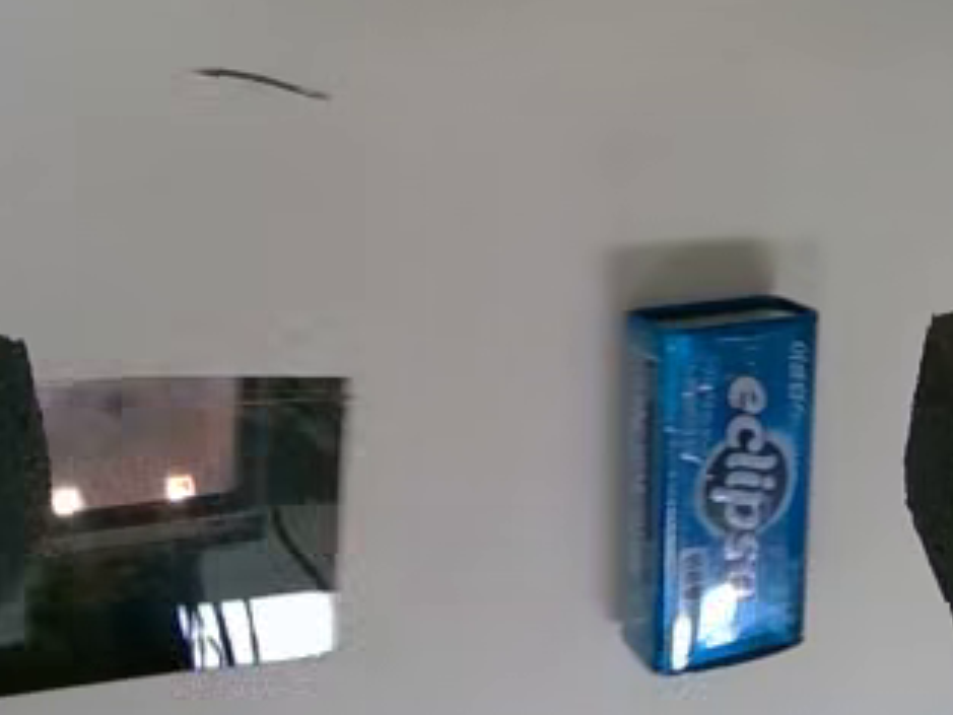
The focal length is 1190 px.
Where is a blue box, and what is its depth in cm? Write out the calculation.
Position in the image: (720, 369)
Endpoints: (720, 302), (720, 664)
Span in pixels = 664 - 302 = 362 px
Physical span ≈ 7.9 cm
Distance = focal length · physical span / span in pixels = 1190 · 7.9 / 362 = 26.0 cm
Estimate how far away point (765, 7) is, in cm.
24.6
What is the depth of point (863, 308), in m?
0.275
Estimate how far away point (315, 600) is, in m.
0.234
